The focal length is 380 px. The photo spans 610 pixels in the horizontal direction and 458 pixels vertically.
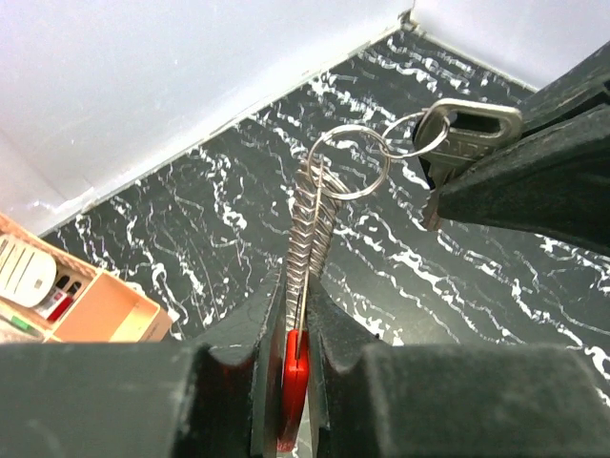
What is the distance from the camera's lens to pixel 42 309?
0.477 metres

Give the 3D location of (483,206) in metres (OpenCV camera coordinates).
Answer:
(0.051, -0.007, 0.103)

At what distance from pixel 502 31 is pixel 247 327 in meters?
0.790

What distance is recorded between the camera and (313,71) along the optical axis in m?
0.722

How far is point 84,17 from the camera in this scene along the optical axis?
467 millimetres

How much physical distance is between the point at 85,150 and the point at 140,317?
28.0 cm

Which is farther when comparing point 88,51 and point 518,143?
point 88,51

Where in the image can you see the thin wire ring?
(351,162)

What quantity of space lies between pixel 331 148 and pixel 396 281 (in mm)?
250

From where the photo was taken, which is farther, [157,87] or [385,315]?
[157,87]

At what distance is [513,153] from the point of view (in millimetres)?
92

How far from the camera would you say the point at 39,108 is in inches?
19.55

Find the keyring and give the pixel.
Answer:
(294, 377)

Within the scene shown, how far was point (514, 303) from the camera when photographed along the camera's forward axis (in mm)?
434

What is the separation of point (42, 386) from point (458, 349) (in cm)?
3.7

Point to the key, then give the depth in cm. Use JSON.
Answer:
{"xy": [472, 134], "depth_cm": 9.6}

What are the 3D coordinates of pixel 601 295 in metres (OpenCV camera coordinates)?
(0.353, 0.074, 0.428)

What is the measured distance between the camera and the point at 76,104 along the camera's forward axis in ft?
1.711

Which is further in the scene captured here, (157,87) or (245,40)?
(245,40)

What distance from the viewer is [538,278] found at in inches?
17.64
